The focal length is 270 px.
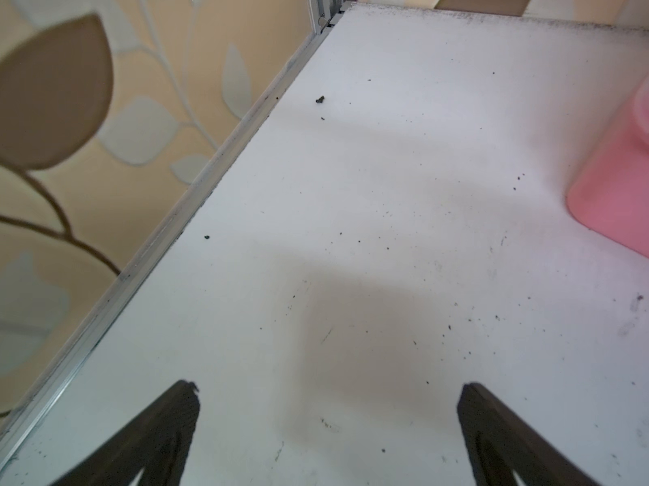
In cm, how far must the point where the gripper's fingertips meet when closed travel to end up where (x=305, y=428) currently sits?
7.4

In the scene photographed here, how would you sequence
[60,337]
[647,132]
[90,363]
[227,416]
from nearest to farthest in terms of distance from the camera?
1. [647,132]
2. [227,416]
3. [90,363]
4. [60,337]

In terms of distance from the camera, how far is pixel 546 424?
0.134 metres

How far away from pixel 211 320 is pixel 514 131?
26.5cm

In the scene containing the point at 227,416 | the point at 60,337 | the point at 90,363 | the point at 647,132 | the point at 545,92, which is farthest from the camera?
the point at 60,337

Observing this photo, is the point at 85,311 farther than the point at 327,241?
Yes

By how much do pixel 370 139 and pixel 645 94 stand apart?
0.157 metres

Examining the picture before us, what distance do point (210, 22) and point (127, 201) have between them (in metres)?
0.180

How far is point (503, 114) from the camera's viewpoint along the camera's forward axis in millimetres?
221

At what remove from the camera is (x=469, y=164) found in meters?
0.206

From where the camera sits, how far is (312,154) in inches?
9.37

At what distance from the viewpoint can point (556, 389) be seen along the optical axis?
139 millimetres

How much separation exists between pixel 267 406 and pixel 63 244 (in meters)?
0.208

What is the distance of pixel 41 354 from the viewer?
23.6 cm

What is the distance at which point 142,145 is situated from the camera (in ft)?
0.818

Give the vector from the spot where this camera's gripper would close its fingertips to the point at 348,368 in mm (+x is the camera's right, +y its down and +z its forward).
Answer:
(12, 19, 65)

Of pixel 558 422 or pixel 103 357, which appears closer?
pixel 558 422

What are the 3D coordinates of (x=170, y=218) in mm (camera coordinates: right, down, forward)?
(-166, -25, 296)

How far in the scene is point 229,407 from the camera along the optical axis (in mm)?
163

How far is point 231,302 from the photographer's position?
19.2cm

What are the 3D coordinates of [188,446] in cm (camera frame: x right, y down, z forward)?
(-4.5, 6.3, 9.0)

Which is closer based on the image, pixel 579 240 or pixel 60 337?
pixel 579 240

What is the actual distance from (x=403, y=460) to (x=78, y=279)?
28.5 cm

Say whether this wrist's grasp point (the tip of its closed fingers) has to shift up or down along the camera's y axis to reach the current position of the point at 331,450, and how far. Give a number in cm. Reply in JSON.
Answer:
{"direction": "down", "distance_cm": 5.4}

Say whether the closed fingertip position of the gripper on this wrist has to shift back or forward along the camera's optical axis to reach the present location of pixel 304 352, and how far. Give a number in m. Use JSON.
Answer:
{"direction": "forward", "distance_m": 0.073}

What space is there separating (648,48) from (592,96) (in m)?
0.078

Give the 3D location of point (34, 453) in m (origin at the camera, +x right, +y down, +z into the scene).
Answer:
(-0.180, 0.122, 0.171)
